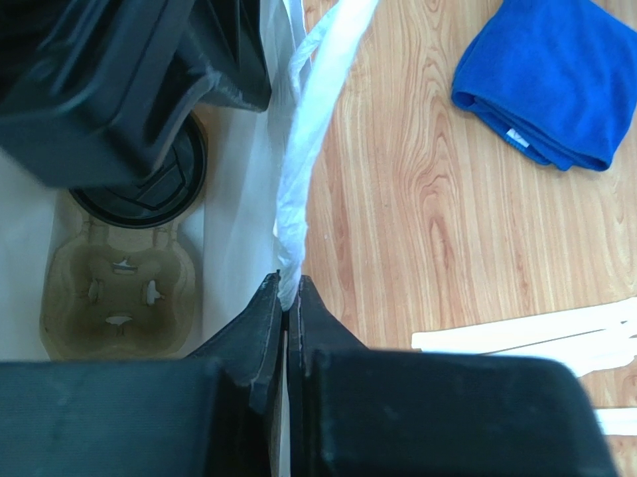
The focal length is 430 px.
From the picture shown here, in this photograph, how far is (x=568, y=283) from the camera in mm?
442

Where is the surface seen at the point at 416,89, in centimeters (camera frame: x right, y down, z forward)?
(9.5, -14.6, 42.5)

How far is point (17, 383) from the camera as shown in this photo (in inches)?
1.25

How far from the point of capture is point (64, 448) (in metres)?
0.029

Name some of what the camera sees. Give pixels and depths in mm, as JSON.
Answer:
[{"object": "lid", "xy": [155, 199], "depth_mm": 288}]

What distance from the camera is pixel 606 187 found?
45.5 cm

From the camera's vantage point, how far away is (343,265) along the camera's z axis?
1.320 ft

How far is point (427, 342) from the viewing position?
1.345 feet

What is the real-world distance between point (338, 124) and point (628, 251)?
1.058 ft

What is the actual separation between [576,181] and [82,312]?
473mm

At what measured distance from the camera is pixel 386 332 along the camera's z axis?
1.333ft

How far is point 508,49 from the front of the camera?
15.92 inches

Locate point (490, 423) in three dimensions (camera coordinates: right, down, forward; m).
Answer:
(0.013, 0.014, 0.032)

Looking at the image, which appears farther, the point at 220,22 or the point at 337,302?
the point at 337,302

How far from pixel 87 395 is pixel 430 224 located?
0.408 meters

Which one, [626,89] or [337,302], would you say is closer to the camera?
[337,302]

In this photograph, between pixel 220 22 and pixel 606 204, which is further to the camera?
pixel 606 204

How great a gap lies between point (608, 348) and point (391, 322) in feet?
0.722
